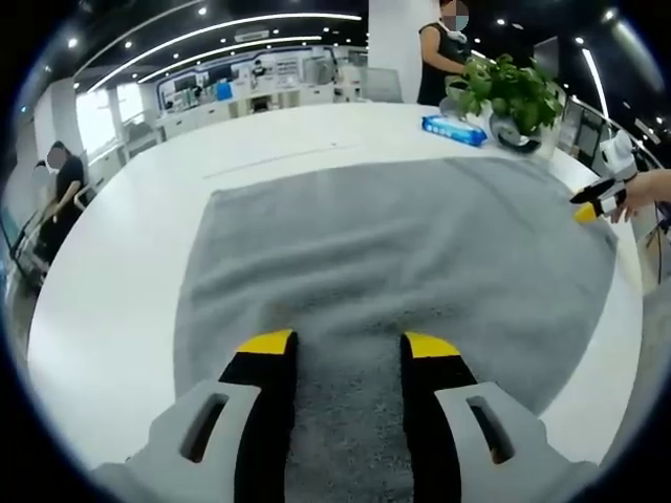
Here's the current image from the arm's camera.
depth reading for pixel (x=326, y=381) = 9.6 centimetres
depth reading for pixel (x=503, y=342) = 10.4 centimetres
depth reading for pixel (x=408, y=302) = 13.1 centimetres
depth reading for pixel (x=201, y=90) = 331.4 centimetres
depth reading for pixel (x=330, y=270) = 15.2 centimetres
